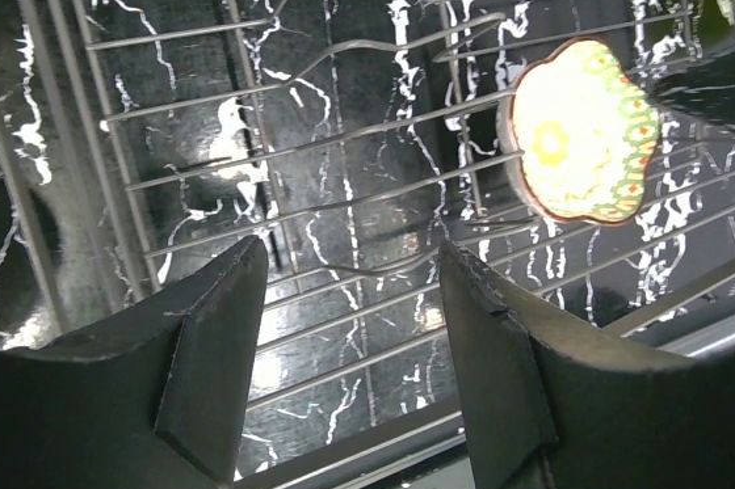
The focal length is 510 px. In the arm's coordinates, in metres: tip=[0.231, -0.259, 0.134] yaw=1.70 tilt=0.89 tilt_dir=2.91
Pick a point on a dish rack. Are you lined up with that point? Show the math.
Dish rack: pixel (708, 180)
Going straight down, the gripper lands at: (260, 212)
Error right in the image ≈ 0.353 m
Error up in the image ≈ 0.017 m
Image right, in the arm's axes = (cos(yaw), sin(yaw)) = (cos(1.70), sin(1.70)) = (-0.129, 0.992)
Image up, in the arm's axes = (-sin(yaw), cos(yaw)) = (-0.992, -0.129)
Move = error right × image right + error up × image up = 0.353 × (-0.129, 0.992) + 0.017 × (-0.992, -0.129) = (-0.062, 0.348) m
Goal = tip + move = (0.231, -0.259) + (-0.062, 0.348) = (0.169, 0.089) m
Length of the move = √((-0.062)² + 0.348²) = 0.353 m
Lined up (within 0.02 m)? 0.353 ≥ 0.02, so no
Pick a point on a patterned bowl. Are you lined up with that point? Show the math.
Patterned bowl: pixel (583, 125)
Going straight down, the gripper lands at: (260, 212)
Error right in the image ≈ 0.177 m
Error up in the image ≈ 0.050 m
Image right, in the arm's axes = (cos(yaw), sin(yaw)) = (cos(1.70), sin(1.70)) = (-0.129, 0.992)
Image up, in the arm's axes = (-sin(yaw), cos(yaw)) = (-0.992, -0.129)
Move = error right × image right + error up × image up = 0.177 × (-0.129, 0.992) + 0.050 × (-0.992, -0.129) = (-0.072, 0.169) m
Goal = tip + move = (0.231, -0.259) + (-0.072, 0.169) = (0.159, -0.090) m
Length of the move = √((-0.072)² + 0.169²) = 0.184 m
Lined up (within 0.02 m)? 0.184 ≥ 0.02, so no
